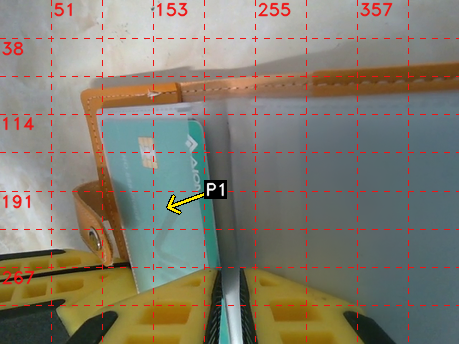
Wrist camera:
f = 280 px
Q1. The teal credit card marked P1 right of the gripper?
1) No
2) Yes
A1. 1

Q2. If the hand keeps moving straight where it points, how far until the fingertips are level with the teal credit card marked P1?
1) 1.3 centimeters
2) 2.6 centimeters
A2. 1

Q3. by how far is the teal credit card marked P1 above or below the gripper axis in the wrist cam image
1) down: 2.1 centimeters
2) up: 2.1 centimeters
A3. 2

